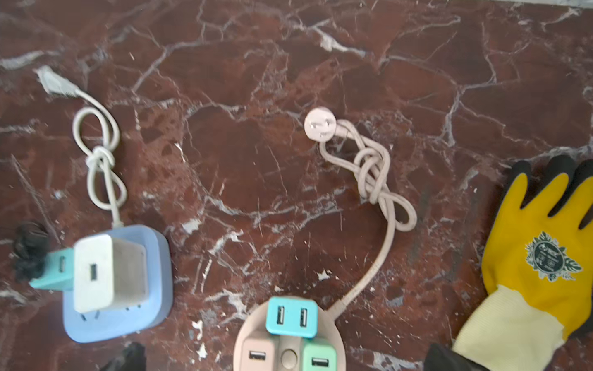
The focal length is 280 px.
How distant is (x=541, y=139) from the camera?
350mm

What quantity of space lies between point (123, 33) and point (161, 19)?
0.194ft

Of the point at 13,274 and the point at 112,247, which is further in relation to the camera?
the point at 13,274

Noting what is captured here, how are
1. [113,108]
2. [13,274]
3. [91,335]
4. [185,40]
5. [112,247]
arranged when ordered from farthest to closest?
[185,40] → [113,108] → [13,274] → [91,335] → [112,247]

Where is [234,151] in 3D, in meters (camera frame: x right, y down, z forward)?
(-0.079, -0.039, 0.347)

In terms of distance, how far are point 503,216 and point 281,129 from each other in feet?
0.858

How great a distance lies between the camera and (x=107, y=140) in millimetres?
349

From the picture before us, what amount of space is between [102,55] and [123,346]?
368mm

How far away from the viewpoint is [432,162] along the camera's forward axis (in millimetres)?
341

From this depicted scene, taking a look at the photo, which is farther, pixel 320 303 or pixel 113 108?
pixel 113 108

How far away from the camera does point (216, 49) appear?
39.9cm

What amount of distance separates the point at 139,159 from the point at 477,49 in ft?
1.528

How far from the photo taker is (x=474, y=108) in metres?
0.365

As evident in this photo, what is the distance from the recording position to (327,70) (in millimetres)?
386

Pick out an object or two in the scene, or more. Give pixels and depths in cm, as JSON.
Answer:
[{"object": "yellow glove", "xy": [549, 255], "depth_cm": 27.7}, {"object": "pink plug", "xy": [255, 370], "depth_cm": 20.3}, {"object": "blue square power strip", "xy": [157, 273], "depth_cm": 27.0}, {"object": "teal plug", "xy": [290, 316], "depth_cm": 21.6}, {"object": "white charger plug", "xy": [97, 273], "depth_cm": 21.6}]

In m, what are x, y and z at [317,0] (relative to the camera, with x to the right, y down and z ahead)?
(0.030, -0.256, 0.428)

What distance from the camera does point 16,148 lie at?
349mm

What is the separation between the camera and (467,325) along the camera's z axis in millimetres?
265
